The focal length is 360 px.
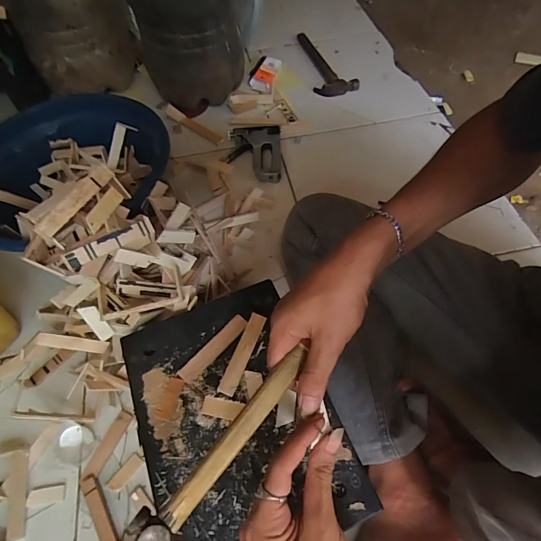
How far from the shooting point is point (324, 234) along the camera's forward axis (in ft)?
1.70

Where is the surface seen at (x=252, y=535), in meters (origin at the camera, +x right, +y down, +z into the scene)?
(-0.013, 0.186, 0.253)

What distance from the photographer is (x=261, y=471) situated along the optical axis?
36.3 centimetres

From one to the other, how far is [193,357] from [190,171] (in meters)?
0.47

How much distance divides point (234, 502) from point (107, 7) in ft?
3.04

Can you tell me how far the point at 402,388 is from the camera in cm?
45.1

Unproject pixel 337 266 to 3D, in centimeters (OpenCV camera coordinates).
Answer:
(5.4, -0.4, 28.7)

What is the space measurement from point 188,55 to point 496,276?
69.6cm

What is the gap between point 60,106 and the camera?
0.66m

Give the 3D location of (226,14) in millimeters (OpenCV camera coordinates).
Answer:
(-83, -488, 686)

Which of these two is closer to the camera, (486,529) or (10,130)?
(486,529)

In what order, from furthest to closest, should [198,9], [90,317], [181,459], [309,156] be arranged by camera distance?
[309,156], [198,9], [90,317], [181,459]

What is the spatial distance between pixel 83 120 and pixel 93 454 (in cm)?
58.2

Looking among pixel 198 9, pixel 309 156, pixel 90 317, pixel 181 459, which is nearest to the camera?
pixel 181 459

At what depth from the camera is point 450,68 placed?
1119mm

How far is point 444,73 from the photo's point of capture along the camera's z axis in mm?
1115

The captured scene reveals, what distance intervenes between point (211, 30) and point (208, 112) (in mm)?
177

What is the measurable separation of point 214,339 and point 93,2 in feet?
2.42

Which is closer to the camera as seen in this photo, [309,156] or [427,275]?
[427,275]

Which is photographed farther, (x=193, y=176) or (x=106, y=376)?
(x=193, y=176)

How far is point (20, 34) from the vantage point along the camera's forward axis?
0.75 metres

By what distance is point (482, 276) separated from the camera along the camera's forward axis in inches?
18.04

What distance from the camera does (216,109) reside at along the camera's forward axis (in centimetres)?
84.4
